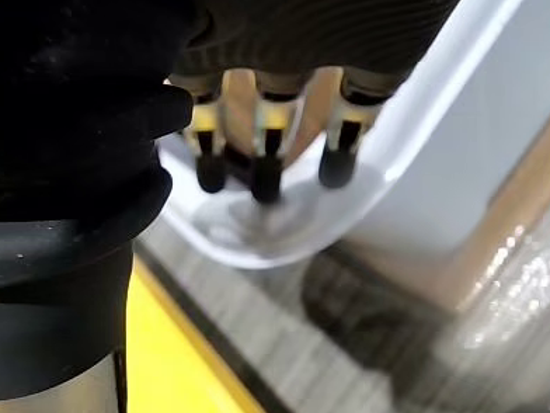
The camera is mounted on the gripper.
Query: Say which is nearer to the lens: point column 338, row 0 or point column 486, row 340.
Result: point column 338, row 0
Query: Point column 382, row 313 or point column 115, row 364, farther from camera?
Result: point column 382, row 313
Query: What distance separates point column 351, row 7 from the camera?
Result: about 80 mm
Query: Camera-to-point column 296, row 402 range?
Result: about 635 mm
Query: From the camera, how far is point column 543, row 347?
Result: about 527 mm
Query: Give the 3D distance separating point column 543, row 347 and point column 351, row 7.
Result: about 571 mm
